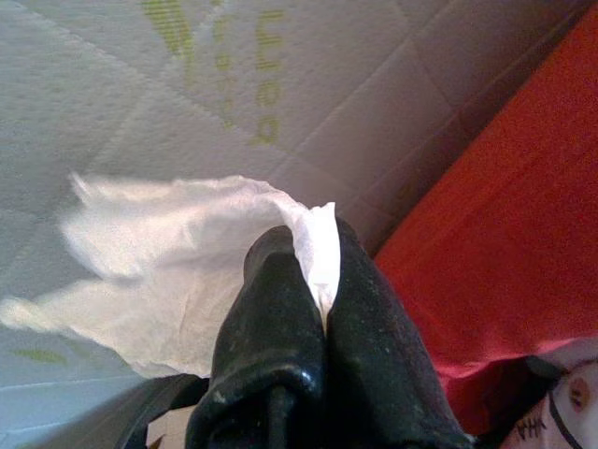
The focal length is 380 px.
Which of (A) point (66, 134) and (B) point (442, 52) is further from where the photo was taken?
(B) point (442, 52)

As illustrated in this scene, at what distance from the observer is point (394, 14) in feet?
0.673

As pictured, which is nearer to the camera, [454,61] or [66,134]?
[66,134]

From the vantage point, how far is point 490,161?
22.0cm

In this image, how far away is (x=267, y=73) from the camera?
0.660 feet

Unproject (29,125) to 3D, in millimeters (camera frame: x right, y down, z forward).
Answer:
(-123, -45, 170)

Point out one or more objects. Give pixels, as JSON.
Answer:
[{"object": "crumpled white tissue", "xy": [178, 262]}]

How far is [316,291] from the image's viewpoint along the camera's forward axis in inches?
2.40

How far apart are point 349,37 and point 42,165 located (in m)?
0.174

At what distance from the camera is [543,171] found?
0.190m

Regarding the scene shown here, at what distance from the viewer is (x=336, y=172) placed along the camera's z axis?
0.994ft

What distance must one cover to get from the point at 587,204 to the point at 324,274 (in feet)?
0.577

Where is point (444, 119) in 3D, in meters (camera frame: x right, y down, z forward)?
(0.119, -0.085, 0.304)

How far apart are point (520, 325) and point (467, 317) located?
3.5cm

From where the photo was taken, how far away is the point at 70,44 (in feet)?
0.497

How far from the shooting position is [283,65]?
7.92 inches

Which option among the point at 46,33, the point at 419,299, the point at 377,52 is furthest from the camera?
the point at 419,299

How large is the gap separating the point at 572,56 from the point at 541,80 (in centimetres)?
1.8
